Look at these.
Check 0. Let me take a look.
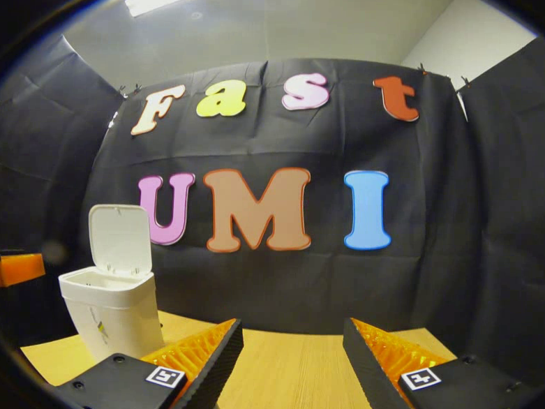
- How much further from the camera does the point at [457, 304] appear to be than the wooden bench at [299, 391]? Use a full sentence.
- The depth of the point at [457, 304] exceeds that of the wooden bench at [299, 391] by 243 mm.
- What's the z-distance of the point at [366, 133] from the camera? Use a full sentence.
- Measured from the camera, the point at [366, 133] is 770 mm away.
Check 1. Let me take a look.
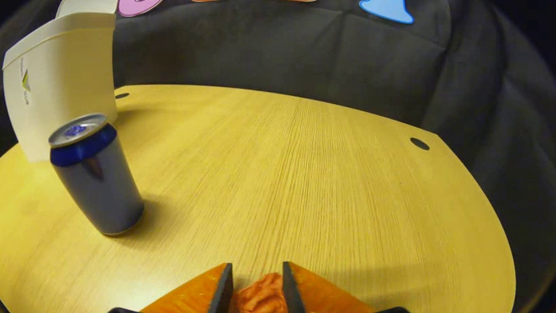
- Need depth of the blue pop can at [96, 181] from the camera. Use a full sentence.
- The distance from the camera to the blue pop can at [96, 181] comes out to 116 mm.
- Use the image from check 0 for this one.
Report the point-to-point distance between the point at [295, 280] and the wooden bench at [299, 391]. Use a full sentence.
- The distance from the point at [295, 280] to the wooden bench at [299, 391] is 410 mm.
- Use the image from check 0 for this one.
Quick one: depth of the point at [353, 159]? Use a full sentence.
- The distance between the lens and the point at [353, 159] is 752 mm.
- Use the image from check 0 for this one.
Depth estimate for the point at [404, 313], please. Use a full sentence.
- The photo places the point at [404, 313] at a depth of 611 mm.
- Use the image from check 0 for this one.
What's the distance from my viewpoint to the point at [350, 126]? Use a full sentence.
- The point at [350, 126] has a depth from the camera of 786 mm.
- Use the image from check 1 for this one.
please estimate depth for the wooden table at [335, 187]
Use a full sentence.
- Looking through the camera, the wooden table at [335, 187] is about 259 mm away.
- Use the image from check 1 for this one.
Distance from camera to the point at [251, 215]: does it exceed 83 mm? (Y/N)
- Y
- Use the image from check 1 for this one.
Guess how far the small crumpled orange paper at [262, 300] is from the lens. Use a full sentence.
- The camera is separated from the small crumpled orange paper at [262, 300] by 116 mm.
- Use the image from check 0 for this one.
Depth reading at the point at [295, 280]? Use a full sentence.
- The camera is separated from the point at [295, 280] by 697 mm.
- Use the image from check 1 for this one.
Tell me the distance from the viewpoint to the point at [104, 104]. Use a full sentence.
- The point at [104, 104] lies at roughly 296 mm from the camera.
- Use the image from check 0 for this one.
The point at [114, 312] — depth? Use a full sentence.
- The z-distance from the camera to the point at [114, 312] is 302 mm.
